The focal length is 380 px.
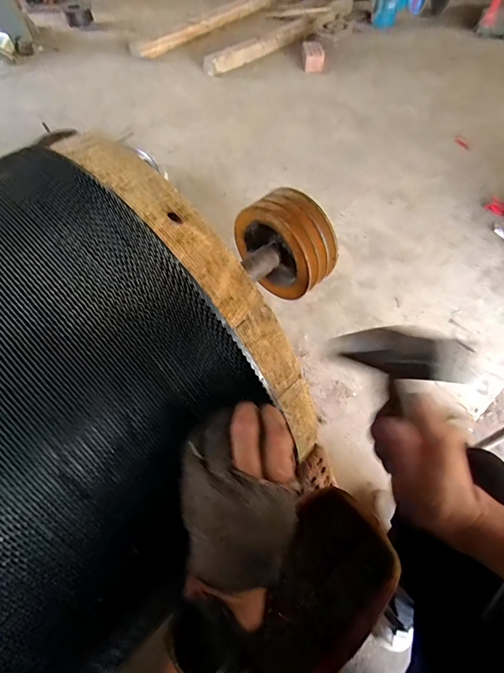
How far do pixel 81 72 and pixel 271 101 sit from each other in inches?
45.46

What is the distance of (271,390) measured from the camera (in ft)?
1.27

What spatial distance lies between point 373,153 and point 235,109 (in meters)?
0.68

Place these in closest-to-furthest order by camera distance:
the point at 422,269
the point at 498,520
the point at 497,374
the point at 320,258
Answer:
the point at 498,520, the point at 320,258, the point at 497,374, the point at 422,269

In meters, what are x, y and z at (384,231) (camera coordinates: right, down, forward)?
(0.481, -0.382, 1.375)

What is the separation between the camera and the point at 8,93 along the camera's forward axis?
2.06m

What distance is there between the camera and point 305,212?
670 mm

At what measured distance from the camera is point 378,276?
1216 millimetres

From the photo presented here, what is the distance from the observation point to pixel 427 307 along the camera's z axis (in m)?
1.28

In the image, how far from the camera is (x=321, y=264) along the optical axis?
68.1cm

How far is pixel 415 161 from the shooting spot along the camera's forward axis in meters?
1.60

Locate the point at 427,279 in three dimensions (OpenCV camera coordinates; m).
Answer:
(0.596, -0.192, 1.286)

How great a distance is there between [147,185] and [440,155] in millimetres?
1622

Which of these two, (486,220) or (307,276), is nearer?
(307,276)

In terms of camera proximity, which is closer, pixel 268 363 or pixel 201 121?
pixel 268 363

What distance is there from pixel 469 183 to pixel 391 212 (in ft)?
1.53

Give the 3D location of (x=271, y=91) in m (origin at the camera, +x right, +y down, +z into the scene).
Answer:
(0.100, -1.246, 1.925)

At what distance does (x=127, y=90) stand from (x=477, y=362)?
2.10m

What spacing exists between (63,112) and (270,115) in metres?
0.97

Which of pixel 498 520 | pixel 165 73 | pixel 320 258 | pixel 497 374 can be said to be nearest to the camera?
pixel 498 520

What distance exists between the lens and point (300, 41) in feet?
7.42

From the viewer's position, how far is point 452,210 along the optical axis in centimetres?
143.3
